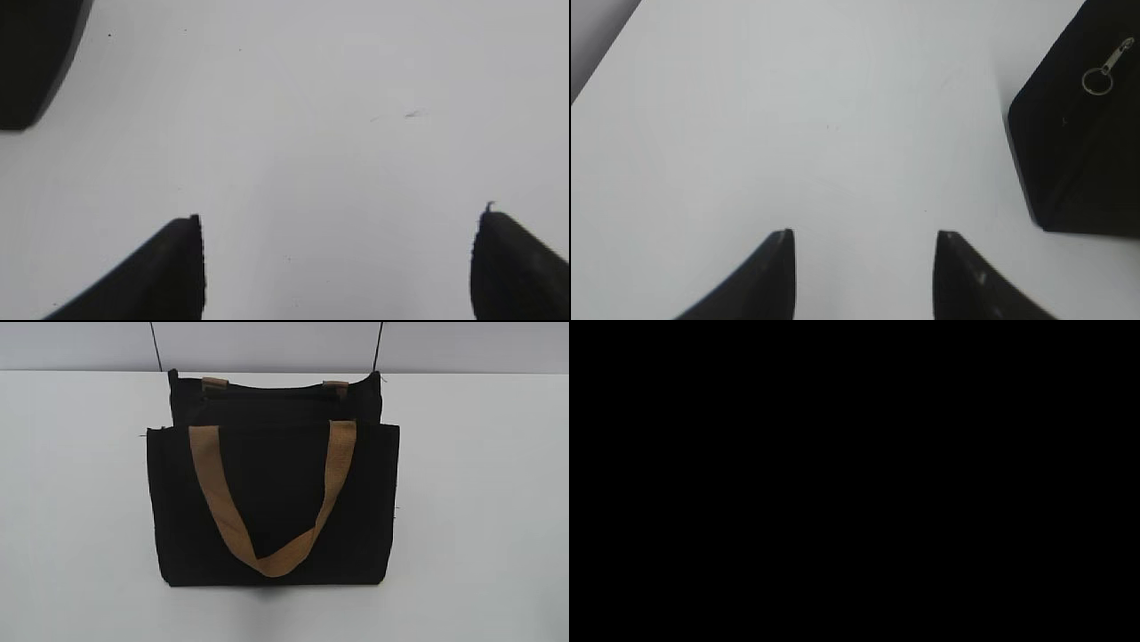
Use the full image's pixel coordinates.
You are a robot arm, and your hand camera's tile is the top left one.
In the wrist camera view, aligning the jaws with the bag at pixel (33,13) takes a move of 198 millimetres left and 6 millimetres up.
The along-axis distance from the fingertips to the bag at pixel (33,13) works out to 268 millimetres.
